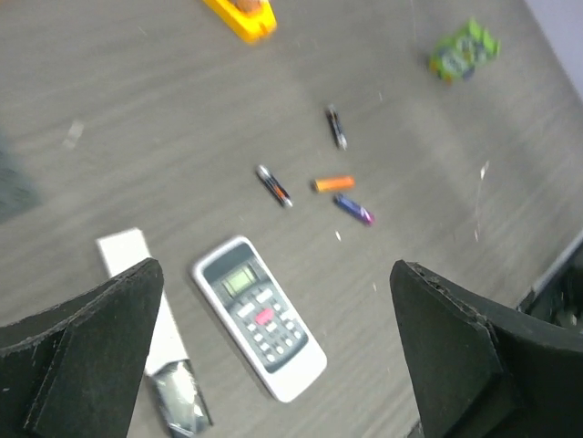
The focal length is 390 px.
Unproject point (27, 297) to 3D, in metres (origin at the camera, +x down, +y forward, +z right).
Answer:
(0.054, 0.267, -0.181)

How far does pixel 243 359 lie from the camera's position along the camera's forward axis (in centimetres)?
31.8

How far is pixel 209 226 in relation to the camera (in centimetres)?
33.0

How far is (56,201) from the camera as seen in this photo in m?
0.287

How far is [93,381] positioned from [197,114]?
289mm

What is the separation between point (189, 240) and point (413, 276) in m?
0.231

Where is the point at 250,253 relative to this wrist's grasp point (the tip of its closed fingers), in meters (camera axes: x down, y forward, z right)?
(0.010, 0.177, -0.030)

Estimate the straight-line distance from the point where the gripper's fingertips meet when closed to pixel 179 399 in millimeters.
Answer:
176

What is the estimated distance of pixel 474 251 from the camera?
45.0 cm

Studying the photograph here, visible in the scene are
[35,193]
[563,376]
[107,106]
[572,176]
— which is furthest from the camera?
[572,176]

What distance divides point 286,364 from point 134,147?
21.5 centimetres

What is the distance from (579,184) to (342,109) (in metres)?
0.401

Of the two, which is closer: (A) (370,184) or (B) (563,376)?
(B) (563,376)

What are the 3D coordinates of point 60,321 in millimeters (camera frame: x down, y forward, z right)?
(23, 86, -51)

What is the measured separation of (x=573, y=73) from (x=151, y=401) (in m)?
0.749

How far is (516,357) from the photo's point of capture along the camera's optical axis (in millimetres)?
71

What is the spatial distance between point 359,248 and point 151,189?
200 millimetres

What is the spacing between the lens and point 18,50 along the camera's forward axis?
298mm

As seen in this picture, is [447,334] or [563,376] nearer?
[563,376]

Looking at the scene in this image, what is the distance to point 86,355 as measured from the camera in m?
0.087

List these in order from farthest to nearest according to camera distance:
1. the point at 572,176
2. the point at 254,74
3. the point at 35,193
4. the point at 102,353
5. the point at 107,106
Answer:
the point at 572,176 > the point at 254,74 > the point at 107,106 > the point at 35,193 > the point at 102,353

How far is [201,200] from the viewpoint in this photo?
332 mm

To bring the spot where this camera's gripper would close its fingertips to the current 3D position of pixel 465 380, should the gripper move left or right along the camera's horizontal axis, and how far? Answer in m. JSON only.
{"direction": "right", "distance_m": 0.044}

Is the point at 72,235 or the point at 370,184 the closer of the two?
the point at 72,235

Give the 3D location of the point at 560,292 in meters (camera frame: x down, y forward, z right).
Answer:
(0.091, 0.483, 0.334)

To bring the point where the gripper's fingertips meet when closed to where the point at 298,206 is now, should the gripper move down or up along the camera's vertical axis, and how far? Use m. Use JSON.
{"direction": "up", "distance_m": 0.030}

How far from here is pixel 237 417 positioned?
0.306 meters
